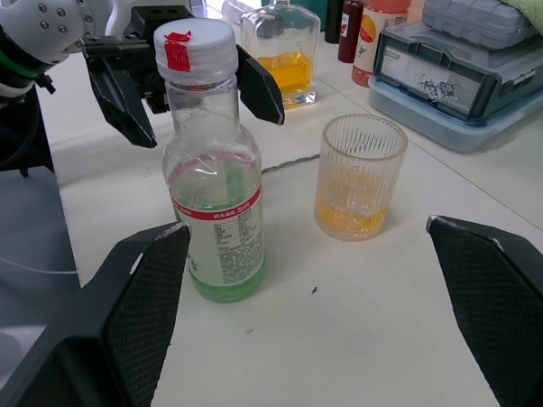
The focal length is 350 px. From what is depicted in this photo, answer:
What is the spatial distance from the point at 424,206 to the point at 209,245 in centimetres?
23.5

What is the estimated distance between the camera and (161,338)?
7.9cm

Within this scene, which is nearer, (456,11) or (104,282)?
(104,282)

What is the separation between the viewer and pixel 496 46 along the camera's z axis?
0.39 metres

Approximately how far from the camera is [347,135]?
31.4 centimetres

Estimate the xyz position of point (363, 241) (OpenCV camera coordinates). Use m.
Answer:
(0.085, 0.035, 0.323)

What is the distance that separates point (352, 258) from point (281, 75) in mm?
269

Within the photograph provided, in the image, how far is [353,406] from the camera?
0.22m

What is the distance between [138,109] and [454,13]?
41.7 centimetres

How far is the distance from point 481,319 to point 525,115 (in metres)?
0.53

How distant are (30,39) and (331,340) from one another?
12.33 inches

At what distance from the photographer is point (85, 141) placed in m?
0.42

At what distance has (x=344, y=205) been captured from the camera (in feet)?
0.97

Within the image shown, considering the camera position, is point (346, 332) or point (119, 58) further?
point (346, 332)

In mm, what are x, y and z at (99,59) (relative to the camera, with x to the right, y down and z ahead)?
(-94, -79, 192)

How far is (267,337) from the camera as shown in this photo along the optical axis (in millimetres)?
254

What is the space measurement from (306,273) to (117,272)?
240 millimetres

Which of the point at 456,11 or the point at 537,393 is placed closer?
the point at 537,393

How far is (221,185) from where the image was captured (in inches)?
8.02

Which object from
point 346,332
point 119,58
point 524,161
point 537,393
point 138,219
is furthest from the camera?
point 524,161

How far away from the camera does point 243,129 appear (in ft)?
0.69

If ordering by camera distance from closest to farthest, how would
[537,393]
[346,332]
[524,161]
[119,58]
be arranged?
[537,393], [119,58], [346,332], [524,161]

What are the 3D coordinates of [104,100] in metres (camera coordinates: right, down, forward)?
(-0.085, -0.052, 0.179)
